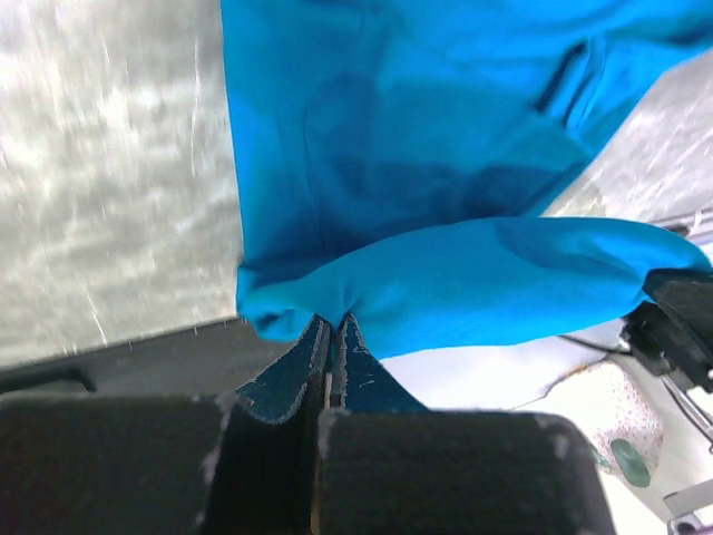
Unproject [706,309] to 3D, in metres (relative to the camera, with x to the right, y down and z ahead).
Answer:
(0.172, 0.019, 0.211)

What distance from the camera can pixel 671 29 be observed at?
23.8 cm

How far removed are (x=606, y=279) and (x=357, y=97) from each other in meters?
0.151

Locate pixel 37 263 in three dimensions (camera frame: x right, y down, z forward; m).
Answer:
(-0.157, -0.003, 0.213)

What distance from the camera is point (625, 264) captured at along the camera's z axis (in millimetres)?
223

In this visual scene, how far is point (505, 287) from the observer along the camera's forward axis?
185mm

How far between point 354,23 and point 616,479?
1.025 meters

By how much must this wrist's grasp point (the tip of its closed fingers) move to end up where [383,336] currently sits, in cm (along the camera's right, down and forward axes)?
(1.7, 0.7, 1.7)

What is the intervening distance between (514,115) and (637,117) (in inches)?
4.84

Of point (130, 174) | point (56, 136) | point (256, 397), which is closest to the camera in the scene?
point (256, 397)

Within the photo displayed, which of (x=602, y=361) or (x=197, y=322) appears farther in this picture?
(x=602, y=361)

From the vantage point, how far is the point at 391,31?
19.2cm

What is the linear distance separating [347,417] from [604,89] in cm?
28.9

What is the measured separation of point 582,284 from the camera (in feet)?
0.670

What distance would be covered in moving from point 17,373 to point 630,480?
39.68 inches

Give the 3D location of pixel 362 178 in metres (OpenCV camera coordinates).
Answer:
(0.004, -0.052, 0.247)

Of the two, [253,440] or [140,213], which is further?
[140,213]

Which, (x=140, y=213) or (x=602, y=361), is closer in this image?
(x=140, y=213)

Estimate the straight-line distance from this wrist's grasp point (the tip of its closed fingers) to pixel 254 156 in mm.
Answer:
104

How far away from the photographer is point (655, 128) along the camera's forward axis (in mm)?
327

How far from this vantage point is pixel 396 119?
22.8 centimetres

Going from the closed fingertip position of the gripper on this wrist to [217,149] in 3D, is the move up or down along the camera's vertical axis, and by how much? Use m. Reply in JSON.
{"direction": "up", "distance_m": 0.074}

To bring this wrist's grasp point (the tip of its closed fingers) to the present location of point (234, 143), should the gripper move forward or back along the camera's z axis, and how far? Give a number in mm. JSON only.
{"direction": "forward", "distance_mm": 51}

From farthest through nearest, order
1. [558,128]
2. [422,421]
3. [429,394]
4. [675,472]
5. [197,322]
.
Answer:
[675,472] → [429,394] → [197,322] → [558,128] → [422,421]

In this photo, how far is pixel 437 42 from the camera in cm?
20.3

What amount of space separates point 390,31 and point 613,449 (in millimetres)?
929

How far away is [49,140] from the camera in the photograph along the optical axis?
172 millimetres
